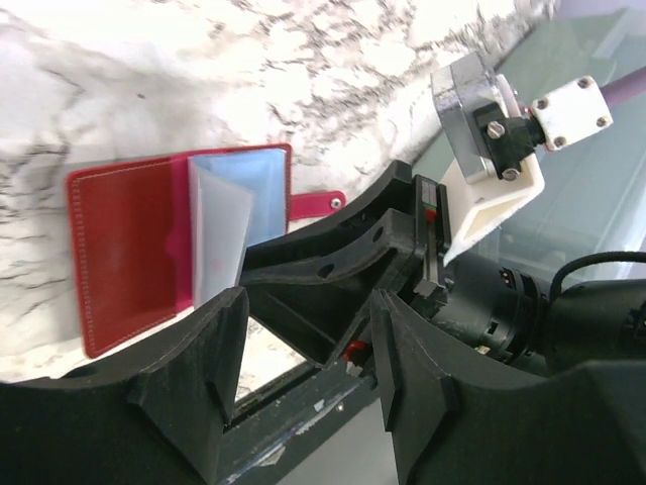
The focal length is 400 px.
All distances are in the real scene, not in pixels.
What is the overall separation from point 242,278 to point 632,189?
346 millimetres

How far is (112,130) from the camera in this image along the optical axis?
0.20m

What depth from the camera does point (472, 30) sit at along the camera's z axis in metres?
0.44

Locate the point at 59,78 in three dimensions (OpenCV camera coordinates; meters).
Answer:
(-0.120, -0.076, 0.176)

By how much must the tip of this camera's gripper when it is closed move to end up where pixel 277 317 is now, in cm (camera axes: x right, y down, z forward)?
(-2.1, 2.0, 7.0)

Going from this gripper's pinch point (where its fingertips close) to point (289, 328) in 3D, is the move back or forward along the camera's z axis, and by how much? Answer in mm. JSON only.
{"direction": "forward", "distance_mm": 72}

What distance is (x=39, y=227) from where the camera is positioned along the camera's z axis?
0.19 meters

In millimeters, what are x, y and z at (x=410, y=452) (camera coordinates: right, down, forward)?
(19, 47, 91)

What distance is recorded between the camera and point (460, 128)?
0.477ft

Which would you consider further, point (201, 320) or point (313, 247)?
point (313, 247)

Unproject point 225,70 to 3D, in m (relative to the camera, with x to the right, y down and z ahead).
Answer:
(-0.060, -0.105, 0.234)

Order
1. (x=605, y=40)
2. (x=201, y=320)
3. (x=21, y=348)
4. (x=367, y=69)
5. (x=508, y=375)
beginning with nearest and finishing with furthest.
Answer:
(x=508, y=375) → (x=201, y=320) → (x=21, y=348) → (x=367, y=69) → (x=605, y=40)

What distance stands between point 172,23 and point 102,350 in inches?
7.18

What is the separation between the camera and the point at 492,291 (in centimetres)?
19.0

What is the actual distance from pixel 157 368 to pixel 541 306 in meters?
0.18

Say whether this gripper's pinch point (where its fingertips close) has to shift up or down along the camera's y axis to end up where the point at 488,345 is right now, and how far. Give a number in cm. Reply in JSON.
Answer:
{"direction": "down", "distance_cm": 2.9}

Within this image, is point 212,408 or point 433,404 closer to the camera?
point 433,404

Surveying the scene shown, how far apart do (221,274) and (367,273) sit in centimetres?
10.6

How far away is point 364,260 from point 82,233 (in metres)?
0.14

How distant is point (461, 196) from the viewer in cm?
16.9

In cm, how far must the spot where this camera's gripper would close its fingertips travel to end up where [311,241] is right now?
7.4

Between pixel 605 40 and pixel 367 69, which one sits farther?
pixel 605 40

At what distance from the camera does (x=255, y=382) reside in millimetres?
358

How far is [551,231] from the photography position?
33.9cm

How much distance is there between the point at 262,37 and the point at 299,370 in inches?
12.00

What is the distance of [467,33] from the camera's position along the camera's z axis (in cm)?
43.5

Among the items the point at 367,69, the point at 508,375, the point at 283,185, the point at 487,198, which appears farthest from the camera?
the point at 367,69
